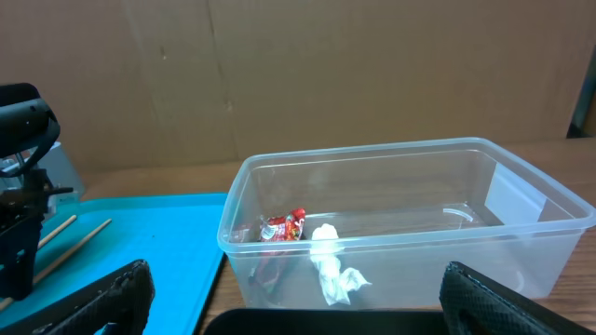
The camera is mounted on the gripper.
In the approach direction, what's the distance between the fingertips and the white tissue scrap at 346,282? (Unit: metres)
It's 0.137 metres.

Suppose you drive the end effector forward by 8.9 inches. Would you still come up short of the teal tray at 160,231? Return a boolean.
true

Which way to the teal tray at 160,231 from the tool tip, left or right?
left

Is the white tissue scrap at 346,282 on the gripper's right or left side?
Hmm, right.

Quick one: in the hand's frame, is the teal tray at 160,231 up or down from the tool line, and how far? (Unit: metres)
The gripper should go 0.198 metres down.

